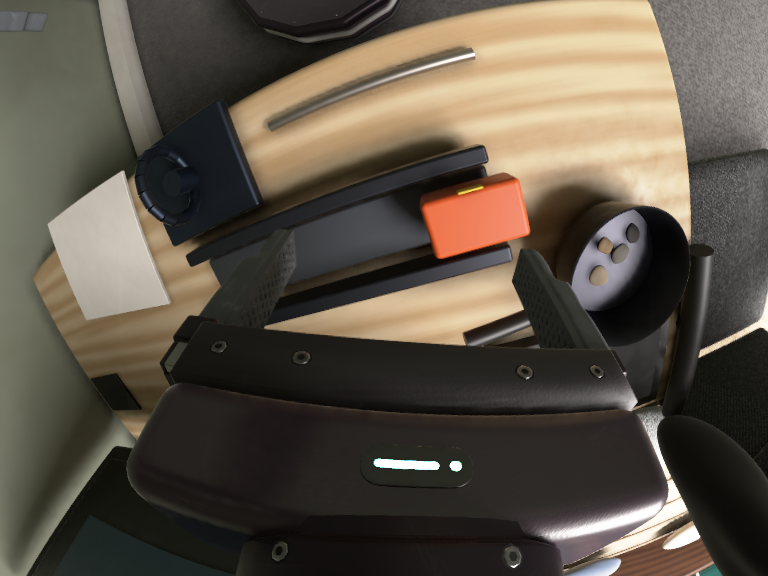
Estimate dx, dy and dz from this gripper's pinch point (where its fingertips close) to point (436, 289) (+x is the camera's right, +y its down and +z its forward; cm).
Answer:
(6.0, 1.8, 29.1)

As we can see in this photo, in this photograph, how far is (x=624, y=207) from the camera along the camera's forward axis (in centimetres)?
30.6

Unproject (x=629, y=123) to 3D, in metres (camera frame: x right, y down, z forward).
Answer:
(0.317, -0.212, 0.319)

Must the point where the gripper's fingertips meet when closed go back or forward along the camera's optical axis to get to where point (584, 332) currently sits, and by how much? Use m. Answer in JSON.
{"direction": "back", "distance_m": 0.061}

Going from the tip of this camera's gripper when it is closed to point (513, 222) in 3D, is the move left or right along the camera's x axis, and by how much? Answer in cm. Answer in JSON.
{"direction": "right", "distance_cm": 11.3}

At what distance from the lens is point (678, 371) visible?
43.1cm

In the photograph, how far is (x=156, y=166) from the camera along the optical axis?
1.303ft

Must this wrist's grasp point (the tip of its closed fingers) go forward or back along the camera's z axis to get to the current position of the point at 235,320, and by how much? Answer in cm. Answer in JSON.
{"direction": "back", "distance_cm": 6.2}

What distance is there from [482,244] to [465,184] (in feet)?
0.214

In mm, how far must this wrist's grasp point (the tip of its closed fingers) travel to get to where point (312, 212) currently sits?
227

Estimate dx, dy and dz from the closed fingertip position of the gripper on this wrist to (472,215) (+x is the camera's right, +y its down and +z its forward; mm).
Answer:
(72, -52, 143)

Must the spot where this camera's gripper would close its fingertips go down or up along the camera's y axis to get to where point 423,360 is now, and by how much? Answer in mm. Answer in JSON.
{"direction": "down", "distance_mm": 32}

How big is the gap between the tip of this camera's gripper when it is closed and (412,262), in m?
0.241

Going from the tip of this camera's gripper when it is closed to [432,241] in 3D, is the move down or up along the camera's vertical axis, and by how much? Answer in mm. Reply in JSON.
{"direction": "up", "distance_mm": 29}

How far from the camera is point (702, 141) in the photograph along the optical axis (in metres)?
0.836

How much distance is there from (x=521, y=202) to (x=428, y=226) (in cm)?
9.3

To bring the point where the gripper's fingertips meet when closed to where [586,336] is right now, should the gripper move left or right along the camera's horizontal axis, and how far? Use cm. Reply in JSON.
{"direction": "right", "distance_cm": 5.8}

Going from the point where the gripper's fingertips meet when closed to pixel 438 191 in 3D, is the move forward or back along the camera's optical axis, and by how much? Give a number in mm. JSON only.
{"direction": "forward", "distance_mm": 175}

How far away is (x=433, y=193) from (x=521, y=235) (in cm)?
9.9

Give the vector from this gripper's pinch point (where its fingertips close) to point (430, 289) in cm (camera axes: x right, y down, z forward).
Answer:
(5.2, 1.8, 29.2)
